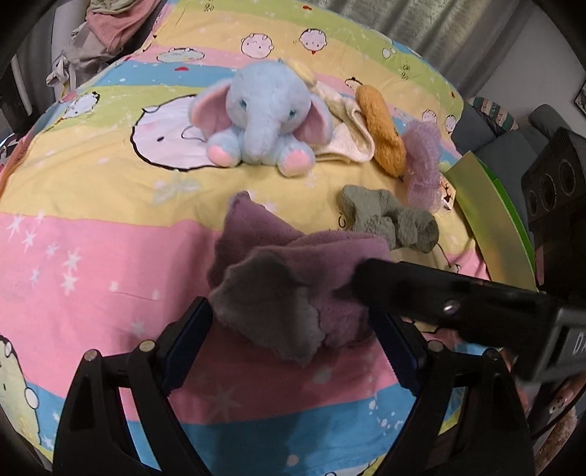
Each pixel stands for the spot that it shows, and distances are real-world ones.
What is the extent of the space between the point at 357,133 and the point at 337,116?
0.119 feet

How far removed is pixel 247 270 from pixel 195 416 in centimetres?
8.2

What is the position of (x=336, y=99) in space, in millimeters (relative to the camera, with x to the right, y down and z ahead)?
(52, -170, 231)

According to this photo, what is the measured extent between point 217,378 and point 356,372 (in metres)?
0.078

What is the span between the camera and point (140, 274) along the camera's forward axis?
0.107m

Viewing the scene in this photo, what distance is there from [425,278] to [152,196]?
168 millimetres

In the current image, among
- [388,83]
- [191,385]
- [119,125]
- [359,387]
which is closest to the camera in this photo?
[191,385]

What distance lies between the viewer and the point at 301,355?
95 mm

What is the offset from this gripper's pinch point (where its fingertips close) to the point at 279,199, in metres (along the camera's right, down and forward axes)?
(-0.011, -0.067, 0.046)

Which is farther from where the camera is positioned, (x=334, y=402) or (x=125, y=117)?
(x=125, y=117)

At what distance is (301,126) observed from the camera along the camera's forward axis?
168mm

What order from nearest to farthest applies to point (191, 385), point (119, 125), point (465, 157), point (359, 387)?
point (191, 385) < point (359, 387) < point (119, 125) < point (465, 157)

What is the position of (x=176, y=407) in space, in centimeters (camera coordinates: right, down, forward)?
(-5.8, 8.3, 7.6)

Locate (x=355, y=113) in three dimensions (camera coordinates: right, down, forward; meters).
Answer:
(0.066, -0.135, 0.206)

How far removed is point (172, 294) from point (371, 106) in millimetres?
236

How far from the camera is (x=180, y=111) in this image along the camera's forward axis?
7.65 inches

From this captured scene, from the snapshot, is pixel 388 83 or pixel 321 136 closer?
pixel 321 136

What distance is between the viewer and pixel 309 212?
0.181 metres

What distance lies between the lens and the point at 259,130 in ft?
0.415

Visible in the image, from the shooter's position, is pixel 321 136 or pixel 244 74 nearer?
pixel 244 74

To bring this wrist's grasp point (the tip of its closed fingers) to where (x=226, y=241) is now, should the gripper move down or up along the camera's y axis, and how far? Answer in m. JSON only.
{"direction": "up", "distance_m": 0.034}

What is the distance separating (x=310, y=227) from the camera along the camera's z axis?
17.2 cm

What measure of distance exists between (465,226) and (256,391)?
356 mm

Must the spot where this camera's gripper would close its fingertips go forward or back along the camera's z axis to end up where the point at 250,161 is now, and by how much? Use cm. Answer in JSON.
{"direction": "forward", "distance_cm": 4.8}

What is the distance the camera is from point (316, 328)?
98mm

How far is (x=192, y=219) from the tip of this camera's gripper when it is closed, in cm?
8.4

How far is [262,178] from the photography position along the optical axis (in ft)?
0.596
